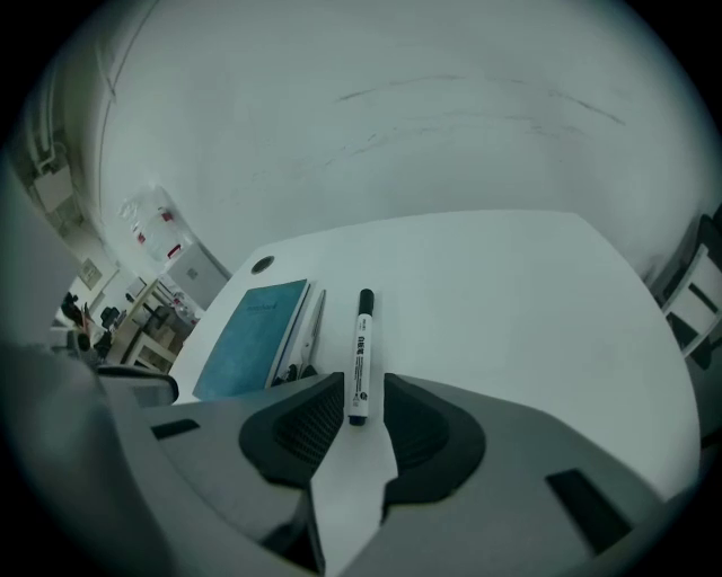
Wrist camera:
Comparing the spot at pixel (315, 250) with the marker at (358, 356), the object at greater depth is the spot at pixel (315, 250).
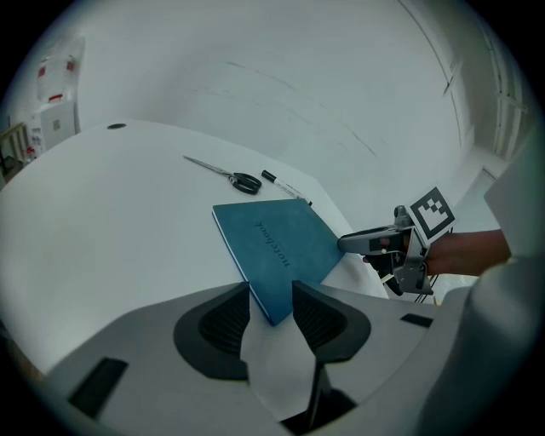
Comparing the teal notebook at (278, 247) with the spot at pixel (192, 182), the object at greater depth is the spot at pixel (192, 182).
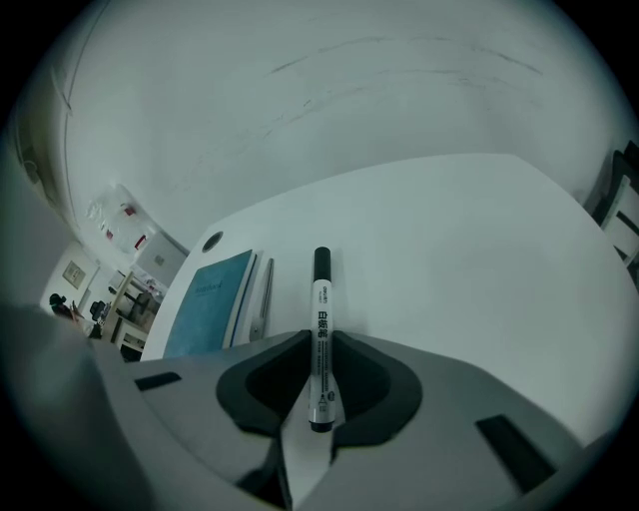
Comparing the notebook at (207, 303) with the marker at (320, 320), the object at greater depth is the notebook.
